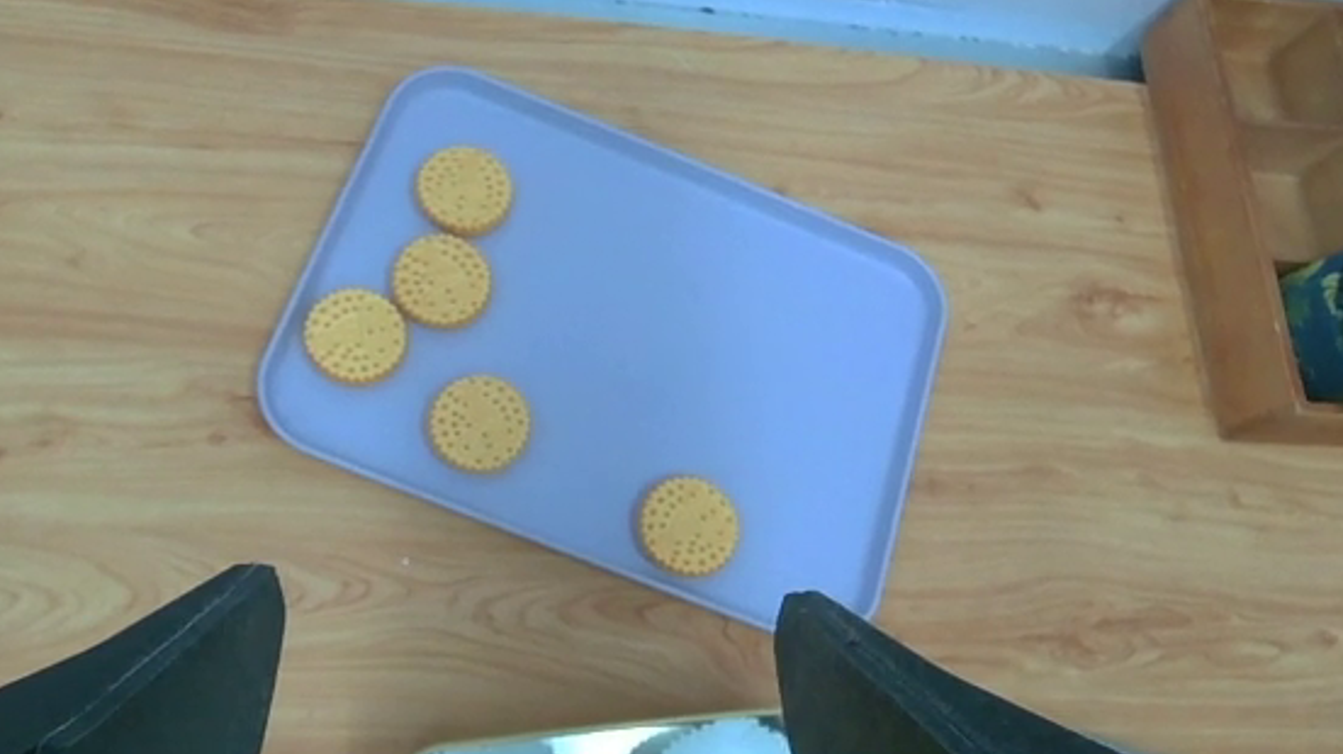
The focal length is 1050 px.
Question: Suppose the right arm holds the cookie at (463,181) and the left arm holds the lilac tray at (706,327), each across its width. Which arm has its fingers closer together, right arm or left arm?
Answer: right arm

Question: To get the cookie more centred, should the arm rotate the camera a bit right?
Answer: no

Question: Is the cookie's pixel x-coordinate less than half the image width?
Answer: yes

Question: For a product photo, which of the lilac tray at (706,327) or the cookie would fit in the smaller light tent?
Answer: the cookie

